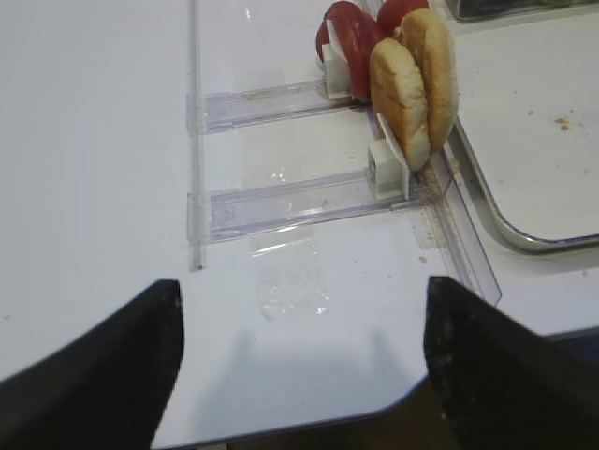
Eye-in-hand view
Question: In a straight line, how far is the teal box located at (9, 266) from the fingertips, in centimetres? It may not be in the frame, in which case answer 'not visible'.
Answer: not visible

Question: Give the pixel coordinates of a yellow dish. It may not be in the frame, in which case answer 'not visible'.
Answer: not visible

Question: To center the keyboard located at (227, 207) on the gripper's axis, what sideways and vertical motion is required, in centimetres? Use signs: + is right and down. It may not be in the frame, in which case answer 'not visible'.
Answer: not visible

Question: Find any bun halves and give the pixel. It may not be in the frame, in which case answer 'not visible'.
Answer: (412, 84)

